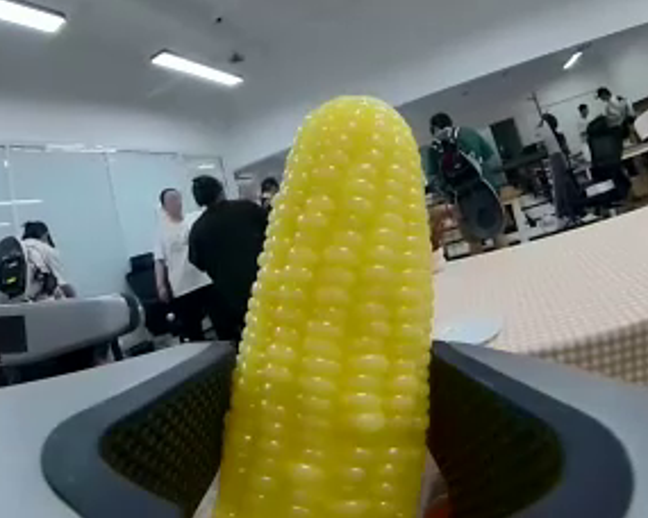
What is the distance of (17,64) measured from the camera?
2325 mm

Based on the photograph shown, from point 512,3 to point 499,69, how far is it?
88.7cm

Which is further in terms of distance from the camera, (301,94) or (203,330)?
(301,94)

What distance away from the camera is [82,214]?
297.4 centimetres

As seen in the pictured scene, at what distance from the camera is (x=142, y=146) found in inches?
144.75

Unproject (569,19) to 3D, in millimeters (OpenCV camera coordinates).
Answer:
(2970, -2664, 2865)

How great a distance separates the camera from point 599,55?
170.31 inches

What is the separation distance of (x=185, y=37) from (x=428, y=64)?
9.994ft

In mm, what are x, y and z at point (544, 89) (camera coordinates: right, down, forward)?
(4081, -2893, 5070)

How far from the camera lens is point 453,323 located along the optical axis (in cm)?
78.1

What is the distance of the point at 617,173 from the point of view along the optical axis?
8.024 feet

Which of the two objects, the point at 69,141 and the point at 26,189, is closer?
the point at 26,189

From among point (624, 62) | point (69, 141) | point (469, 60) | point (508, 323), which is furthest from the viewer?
point (624, 62)

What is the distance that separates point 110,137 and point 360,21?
348.8cm

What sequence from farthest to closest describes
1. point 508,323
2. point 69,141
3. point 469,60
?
point 469,60 → point 69,141 → point 508,323

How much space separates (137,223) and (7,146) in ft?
5.01

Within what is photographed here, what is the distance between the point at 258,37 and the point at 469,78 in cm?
286.2

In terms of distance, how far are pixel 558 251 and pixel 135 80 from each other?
4643 millimetres

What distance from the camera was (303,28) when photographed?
3978mm

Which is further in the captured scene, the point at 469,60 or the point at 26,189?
the point at 469,60

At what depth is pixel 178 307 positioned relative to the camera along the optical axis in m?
3.09

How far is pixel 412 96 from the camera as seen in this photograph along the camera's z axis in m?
3.87

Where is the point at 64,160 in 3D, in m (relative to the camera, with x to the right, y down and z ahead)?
(-2.577, -0.847, 2.834)
